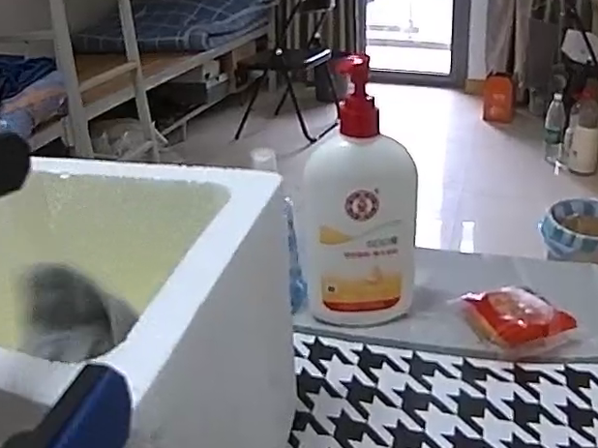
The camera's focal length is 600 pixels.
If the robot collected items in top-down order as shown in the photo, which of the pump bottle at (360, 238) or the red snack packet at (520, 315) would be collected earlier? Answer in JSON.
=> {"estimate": "the pump bottle"}
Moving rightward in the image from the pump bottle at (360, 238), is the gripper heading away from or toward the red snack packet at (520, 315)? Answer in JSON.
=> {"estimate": "toward"}
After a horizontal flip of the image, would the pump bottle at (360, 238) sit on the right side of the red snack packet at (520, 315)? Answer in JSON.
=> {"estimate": "yes"}
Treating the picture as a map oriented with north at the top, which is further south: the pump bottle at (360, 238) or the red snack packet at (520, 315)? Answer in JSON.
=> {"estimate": "the red snack packet"}
